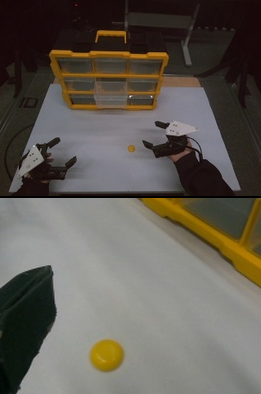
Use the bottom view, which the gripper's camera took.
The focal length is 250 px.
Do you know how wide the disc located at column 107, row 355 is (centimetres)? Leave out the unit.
3.0
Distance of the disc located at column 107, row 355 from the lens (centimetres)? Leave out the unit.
21.4
